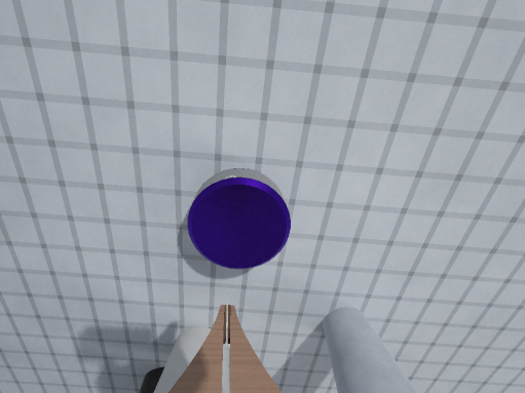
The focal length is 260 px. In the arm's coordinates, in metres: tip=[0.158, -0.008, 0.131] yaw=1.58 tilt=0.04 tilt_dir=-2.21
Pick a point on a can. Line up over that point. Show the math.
Can: pixel (238, 219)
Where the gripper would land: (232, 234)
Error right in the picture ≈ 0.004 m
Error up in the picture ≈ 0.014 m
Picture right, in the arm's axes = (cos(yaw), sin(yaw)) = (cos(1.58), sin(1.58)) = (-0.009, 1.000)
Picture up, in the arm's axes = (-sin(yaw), cos(yaw)) = (-1.000, -0.009)
Move = error right × picture right + error up × picture up = 0.004 × (-0.009, 1.000) + 0.014 × (-1.000, -0.009) = (-0.014, 0.004) m
Target = tip + move = (0.158, -0.008) + (-0.014, 0.004) = (0.144, -0.004) m
Distance to move = √((-0.014)² + 0.004²) = 0.015 m
Lined up already (within 0.02 m)? 0.015 < 0.02, so yes
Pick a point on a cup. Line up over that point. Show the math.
Cup: pixel (375, 390)
Where the gripper would land: (232, 234)
Error right in the picture ≈ 0.118 m
Error up in the picture ≈ -0.103 m
Picture right, in the arm's axes = (cos(yaw), sin(yaw)) = (cos(1.58), sin(1.58)) = (-0.009, 1.000)
Picture up, in the arm's axes = (-sin(yaw), cos(yaw)) = (-1.000, -0.009)
Move = error right × picture right + error up × picture up = 0.118 × (-0.009, 1.000) + (-0.103) × (-1.000, -0.009) = (0.102, 0.119) m
Target = tip + move = (0.158, -0.008) + (0.102, 0.119) = (0.260, 0.111) m
Distance to move = √(0.102² + 0.119²) = 0.157 m
Lined up already (within 0.02 m)? 0.157 ≥ 0.02, so no
